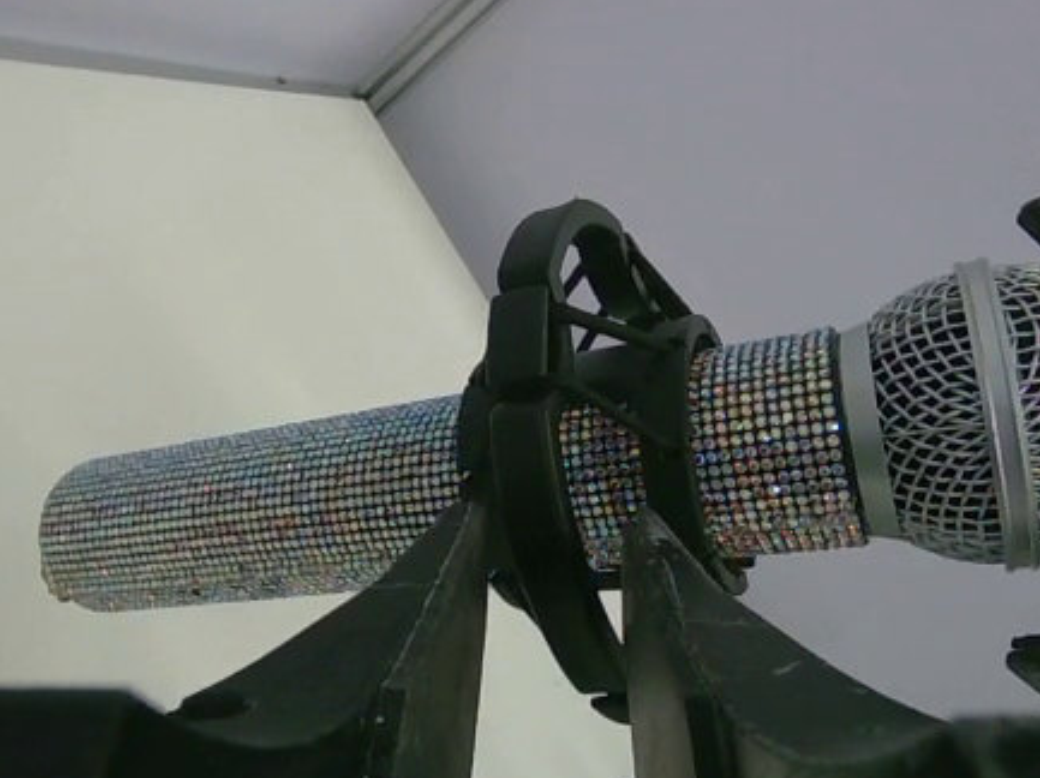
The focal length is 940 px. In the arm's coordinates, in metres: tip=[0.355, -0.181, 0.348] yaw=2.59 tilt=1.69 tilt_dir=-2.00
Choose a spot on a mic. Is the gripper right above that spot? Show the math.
Mic: pixel (993, 421)
Going straight down, the gripper lands at: (548, 532)
Error right in the picture ≈ 0.034 m
Error up in the picture ≈ 0.007 m
Picture right, in the arm's axes = (cos(yaw), sin(yaw)) = (cos(2.59), sin(2.59)) = (-0.852, 0.524)
Picture up, in the arm's axes = (-sin(yaw), cos(yaw)) = (-0.524, -0.852)
Move = error right × picture right + error up × picture up = 0.034 × (-0.852, 0.524) + 0.007 × (-0.524, -0.852) = (-0.033, 0.012) m
Target = tip + move = (0.355, -0.181) + (-0.033, 0.012) = (0.322, -0.169) m
Length of the move = √((-0.033)² + 0.012²) = 0.035 m
Lined up (within 0.02 m)? 0.035 ≥ 0.02, so no
